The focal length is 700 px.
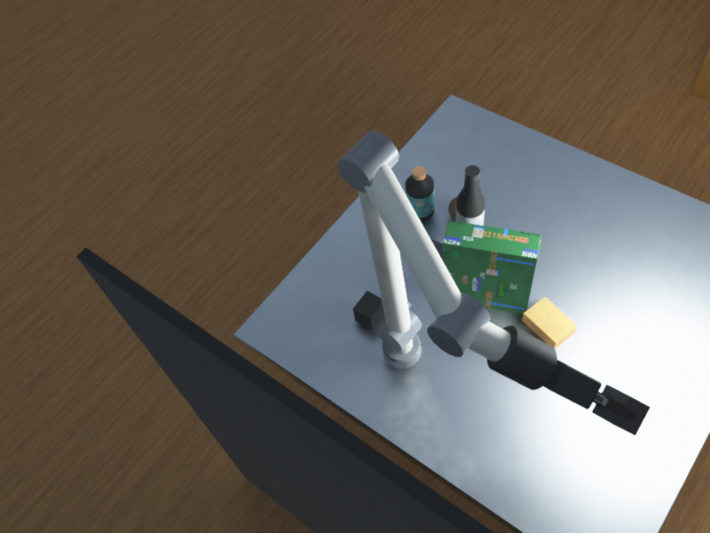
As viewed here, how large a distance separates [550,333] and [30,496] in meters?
1.53

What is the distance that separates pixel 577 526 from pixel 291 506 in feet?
2.52

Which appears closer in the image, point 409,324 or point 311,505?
point 409,324

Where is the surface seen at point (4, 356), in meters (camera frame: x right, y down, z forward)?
(-1.126, 0.290, 2.266)

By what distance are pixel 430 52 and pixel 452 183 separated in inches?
52.97

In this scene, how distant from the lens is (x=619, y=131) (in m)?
2.52

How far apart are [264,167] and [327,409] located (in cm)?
98.7

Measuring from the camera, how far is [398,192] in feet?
3.19

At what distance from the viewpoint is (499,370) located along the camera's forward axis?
38.02 inches

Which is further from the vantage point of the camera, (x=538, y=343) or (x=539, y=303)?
(x=539, y=303)

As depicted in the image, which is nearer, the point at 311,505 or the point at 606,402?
the point at 606,402

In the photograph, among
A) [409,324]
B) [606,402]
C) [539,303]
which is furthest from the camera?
[539,303]

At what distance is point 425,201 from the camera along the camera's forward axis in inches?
62.11

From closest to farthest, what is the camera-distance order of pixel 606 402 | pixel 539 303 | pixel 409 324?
pixel 606 402 → pixel 409 324 → pixel 539 303

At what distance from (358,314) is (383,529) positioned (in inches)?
18.87

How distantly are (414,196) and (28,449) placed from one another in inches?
54.97

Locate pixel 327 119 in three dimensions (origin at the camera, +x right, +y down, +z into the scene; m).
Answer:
(-0.104, -0.564, 2.707)

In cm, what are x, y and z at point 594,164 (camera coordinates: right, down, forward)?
(56.9, -24.2, 167.7)

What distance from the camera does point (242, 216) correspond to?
248.6 centimetres

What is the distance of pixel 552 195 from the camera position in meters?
1.64

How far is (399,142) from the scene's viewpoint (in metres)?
2.60

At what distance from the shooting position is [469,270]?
139.1 centimetres

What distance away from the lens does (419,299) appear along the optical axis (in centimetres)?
152.2
